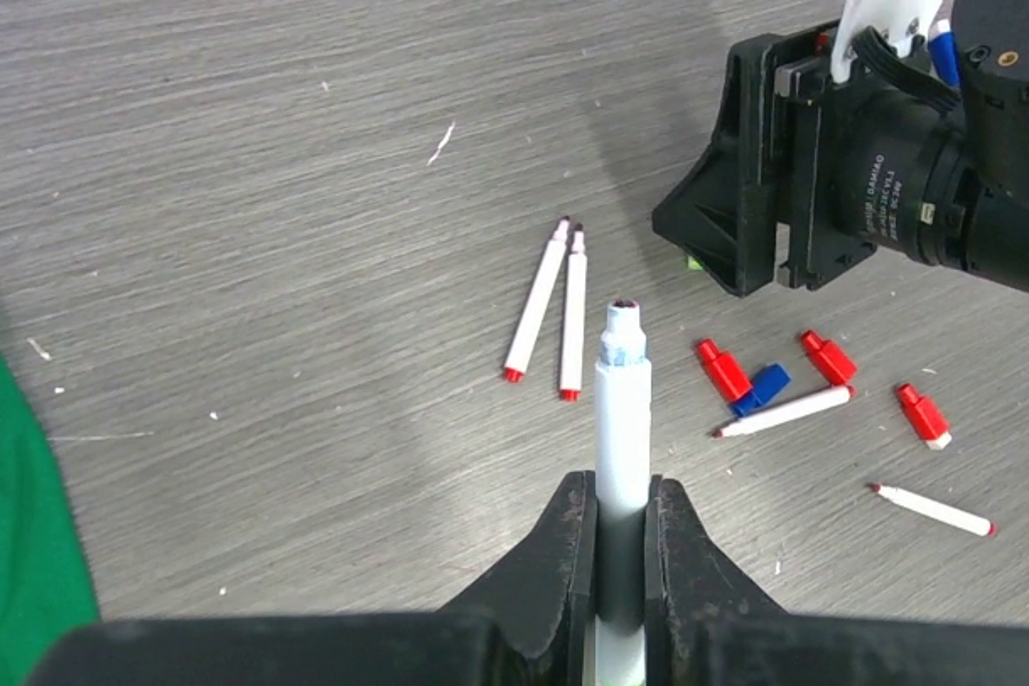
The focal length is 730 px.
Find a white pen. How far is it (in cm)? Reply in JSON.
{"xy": [554, 253], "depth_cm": 34.9}
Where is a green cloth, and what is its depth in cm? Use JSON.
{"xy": [2, 590], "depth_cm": 26.2}
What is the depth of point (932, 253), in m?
0.259
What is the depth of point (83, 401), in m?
0.287
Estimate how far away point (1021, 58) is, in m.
0.167
